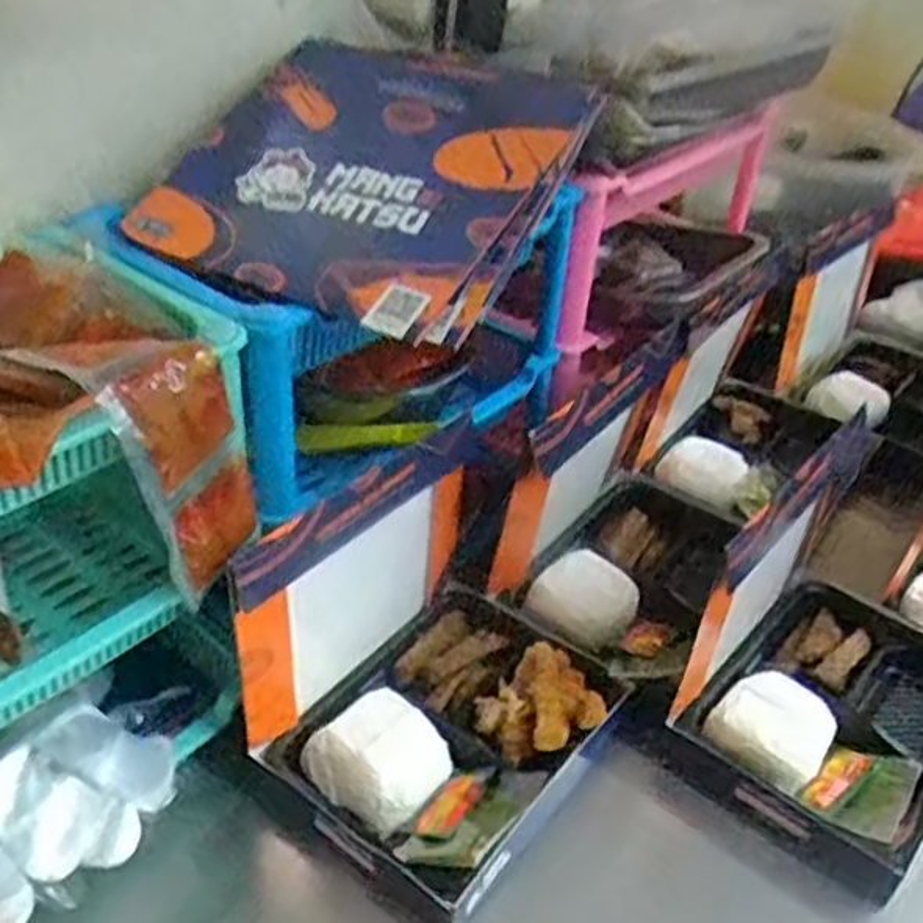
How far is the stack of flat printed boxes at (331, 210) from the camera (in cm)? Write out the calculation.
Edge pixels: (122, 231), (598, 95)
Physical span ~ 31.2 cm
Span in pixels = sqrt((598 - 122)**2 + (231 - 95)**2) = 495 px
Focal length ~ 980 px
Distance from the camera = focal length * physical span / span in pixels = 980 * 31.2 / 495 = 61.8 cm
